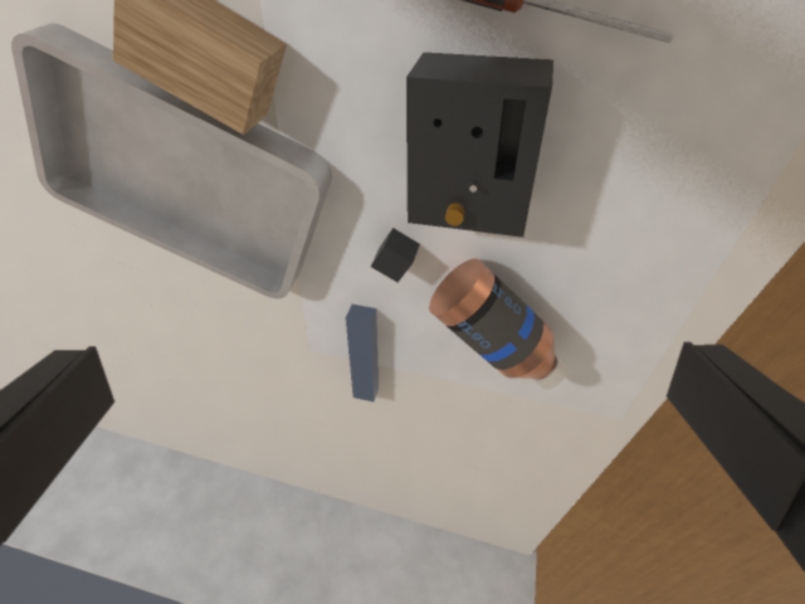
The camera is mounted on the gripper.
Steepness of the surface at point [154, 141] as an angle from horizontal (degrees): 0
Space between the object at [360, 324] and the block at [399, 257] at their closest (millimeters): 69
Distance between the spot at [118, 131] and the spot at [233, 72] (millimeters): 164
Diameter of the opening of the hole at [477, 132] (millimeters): 7
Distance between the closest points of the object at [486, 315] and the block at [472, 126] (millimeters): 47
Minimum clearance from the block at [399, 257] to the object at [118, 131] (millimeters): 58
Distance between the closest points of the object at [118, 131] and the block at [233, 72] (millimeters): 11
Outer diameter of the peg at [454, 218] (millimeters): 12
